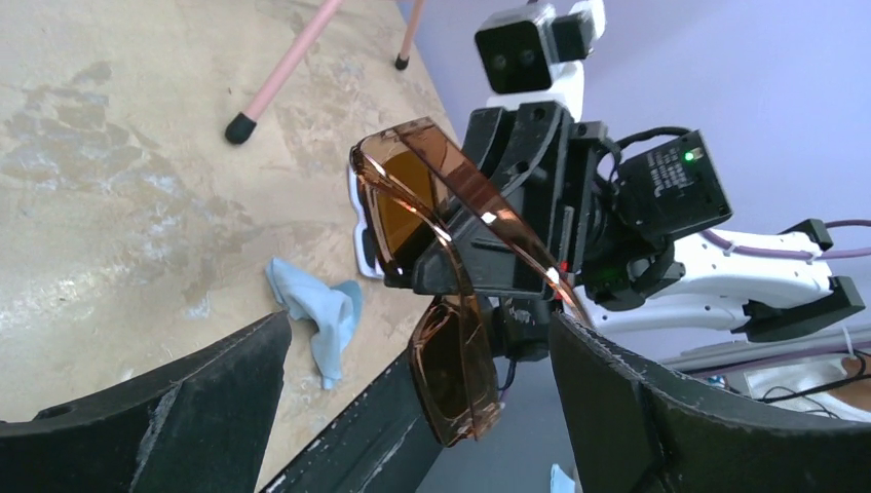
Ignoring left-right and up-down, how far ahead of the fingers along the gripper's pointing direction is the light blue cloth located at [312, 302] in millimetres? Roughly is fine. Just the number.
134
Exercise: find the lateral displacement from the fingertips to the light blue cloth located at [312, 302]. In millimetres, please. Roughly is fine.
left: 101
